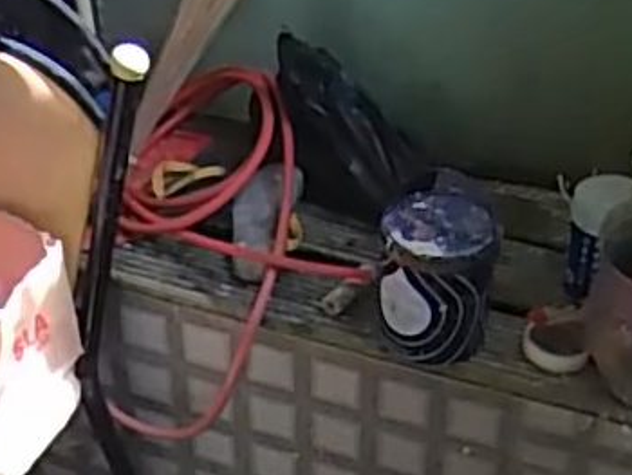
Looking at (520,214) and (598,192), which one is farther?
(520,214)

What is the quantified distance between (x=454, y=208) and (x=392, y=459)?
39.2cm

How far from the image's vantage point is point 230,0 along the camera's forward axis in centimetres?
157.7

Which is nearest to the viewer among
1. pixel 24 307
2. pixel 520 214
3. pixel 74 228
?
pixel 24 307

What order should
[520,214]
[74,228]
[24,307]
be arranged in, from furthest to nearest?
[520,214] > [74,228] > [24,307]

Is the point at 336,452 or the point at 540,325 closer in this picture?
the point at 540,325

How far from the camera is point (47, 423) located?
4.518ft

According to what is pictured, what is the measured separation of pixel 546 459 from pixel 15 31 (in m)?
0.842

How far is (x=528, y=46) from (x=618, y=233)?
32.7 cm

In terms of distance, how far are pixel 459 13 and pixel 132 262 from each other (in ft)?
1.918

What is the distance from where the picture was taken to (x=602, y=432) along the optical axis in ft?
4.282

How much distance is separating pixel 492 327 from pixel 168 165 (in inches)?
23.05

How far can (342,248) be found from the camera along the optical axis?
1.569m

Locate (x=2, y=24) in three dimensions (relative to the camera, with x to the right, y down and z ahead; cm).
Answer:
(-36.0, -24.6, 128.6)

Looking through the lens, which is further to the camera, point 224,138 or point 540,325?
point 224,138

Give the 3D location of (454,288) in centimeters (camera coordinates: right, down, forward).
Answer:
(16.7, 6.1, 127.3)

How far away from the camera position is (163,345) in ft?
5.089

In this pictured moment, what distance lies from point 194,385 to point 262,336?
0.556 feet

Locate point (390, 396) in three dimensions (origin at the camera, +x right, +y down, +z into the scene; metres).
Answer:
(0.101, 0.214, 1.419)

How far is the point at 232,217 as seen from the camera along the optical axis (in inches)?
62.24

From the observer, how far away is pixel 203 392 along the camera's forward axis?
5.118 feet

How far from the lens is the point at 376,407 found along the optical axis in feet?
4.727

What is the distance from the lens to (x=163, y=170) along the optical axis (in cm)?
168.2
